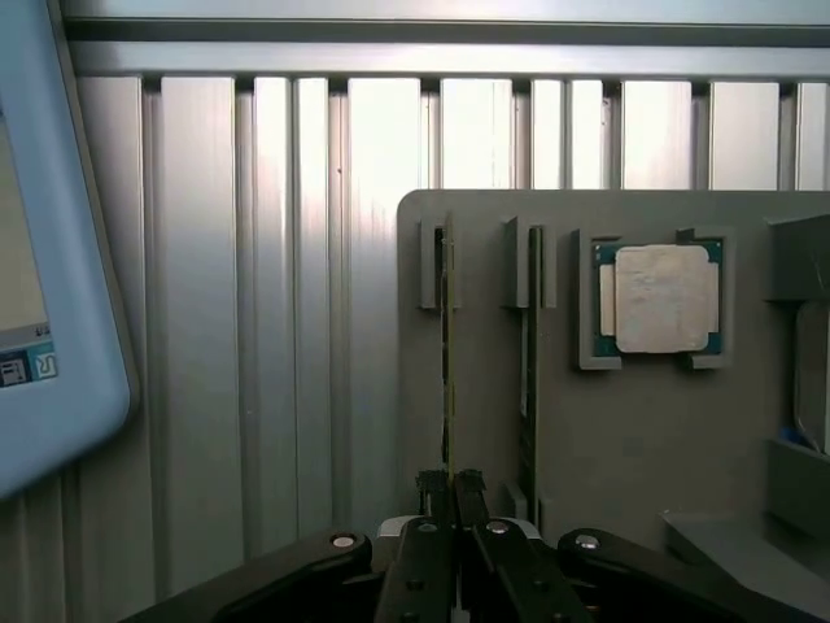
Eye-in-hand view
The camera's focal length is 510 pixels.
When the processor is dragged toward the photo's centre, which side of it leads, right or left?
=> left
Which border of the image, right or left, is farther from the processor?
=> left
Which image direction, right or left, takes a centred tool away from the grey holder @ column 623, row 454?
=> left
